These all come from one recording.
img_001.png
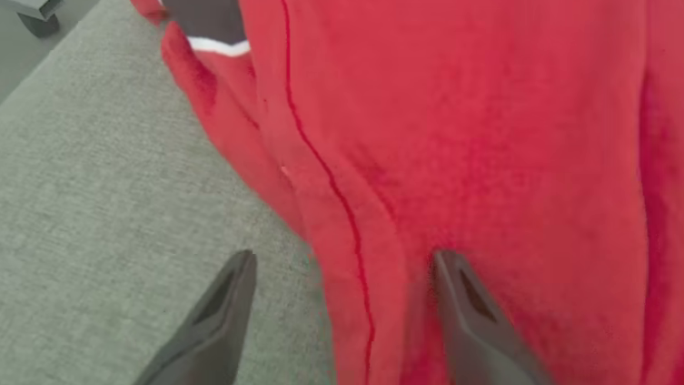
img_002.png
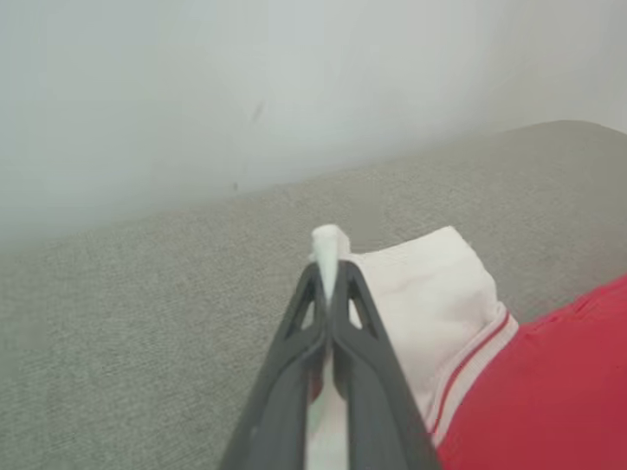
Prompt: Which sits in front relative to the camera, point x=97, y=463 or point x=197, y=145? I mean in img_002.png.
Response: Point x=97, y=463, I think.

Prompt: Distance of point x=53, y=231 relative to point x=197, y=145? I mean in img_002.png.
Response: I get 0.162 m.

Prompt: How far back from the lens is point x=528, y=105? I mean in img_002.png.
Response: I'd estimate 0.691 m.

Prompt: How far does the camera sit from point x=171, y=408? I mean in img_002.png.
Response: Estimated at 0.190 m.

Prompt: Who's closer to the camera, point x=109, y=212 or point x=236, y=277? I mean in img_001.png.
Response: Pretty sure it's point x=236, y=277.

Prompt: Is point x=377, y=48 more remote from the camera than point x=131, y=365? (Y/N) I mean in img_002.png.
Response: Y

